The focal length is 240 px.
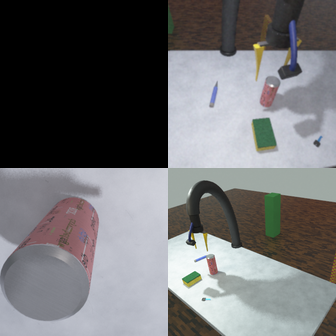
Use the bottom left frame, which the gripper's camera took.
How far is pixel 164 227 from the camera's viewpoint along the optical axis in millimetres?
258

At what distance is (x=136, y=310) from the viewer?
1.007 ft

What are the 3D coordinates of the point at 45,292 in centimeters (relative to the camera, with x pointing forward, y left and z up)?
(14.5, 2.2, -2.3)

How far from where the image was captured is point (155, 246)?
0.269 meters

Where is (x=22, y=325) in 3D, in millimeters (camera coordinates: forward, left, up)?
(334, 80, -96)

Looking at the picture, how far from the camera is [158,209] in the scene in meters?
0.251

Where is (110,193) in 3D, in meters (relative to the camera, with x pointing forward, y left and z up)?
(0.249, -0.027, 0.061)

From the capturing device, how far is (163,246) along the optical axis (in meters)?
0.268

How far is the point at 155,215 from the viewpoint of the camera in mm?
254

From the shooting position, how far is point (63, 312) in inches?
5.91

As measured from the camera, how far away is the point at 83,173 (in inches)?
9.60

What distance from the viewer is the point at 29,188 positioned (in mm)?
256
